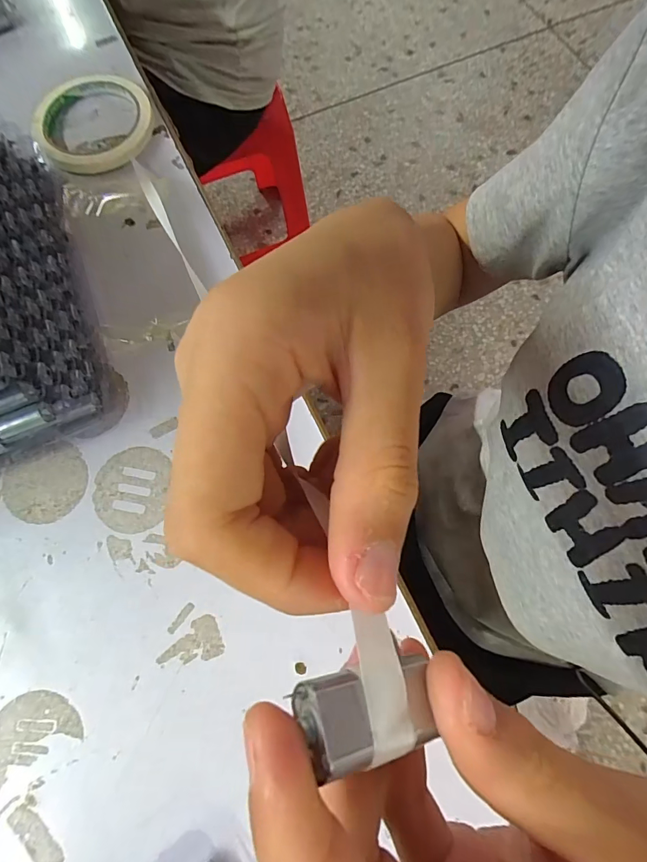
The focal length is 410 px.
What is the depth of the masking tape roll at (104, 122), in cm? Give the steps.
Opposite edges: (31, 125), (155, 125)
Real size ~ 10.5 cm
Size in the image = 155 - 31 = 124 px
Depth = focal length * real size / size in the image = 410 * 10.5 / 124 = 34.7 cm
